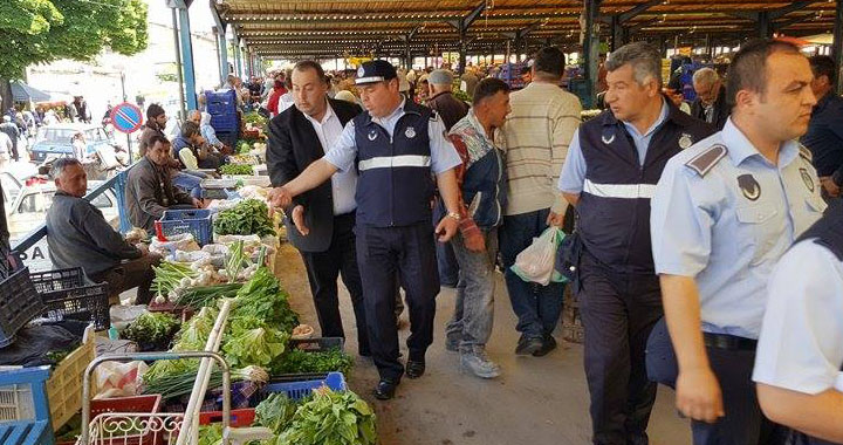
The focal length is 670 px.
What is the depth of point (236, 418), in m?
2.988
